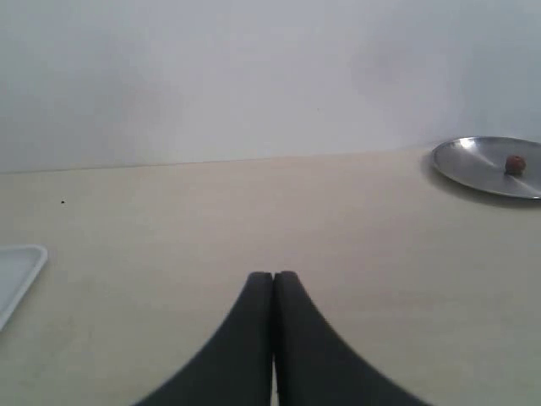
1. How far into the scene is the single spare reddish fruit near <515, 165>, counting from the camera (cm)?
57.0 cm
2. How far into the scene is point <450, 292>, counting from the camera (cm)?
39.4 cm
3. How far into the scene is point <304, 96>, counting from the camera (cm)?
62.7 cm
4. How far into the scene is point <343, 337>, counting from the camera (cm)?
35.3 cm
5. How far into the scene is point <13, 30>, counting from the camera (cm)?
57.5 cm
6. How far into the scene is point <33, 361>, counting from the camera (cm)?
34.6 cm
